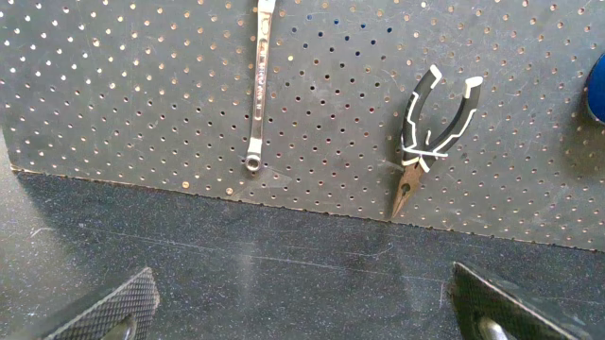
The forward distance from the fingertips along the gripper's axis to the grey perforated pegboard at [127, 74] is twenty-five centimetres.
The pliers lie roughly twenty-five centimetres from the fingertips.
The left/right displacement of the silver wrench relative to the tool tip is five centimetres left.
Judging by the wrist camera, the tool tip reaches alignment with the grey perforated pegboard by moving up.
To reach the grey perforated pegboard, the hand has to go left.
The distance between the lens and the silver wrench is thirty-one centimetres.
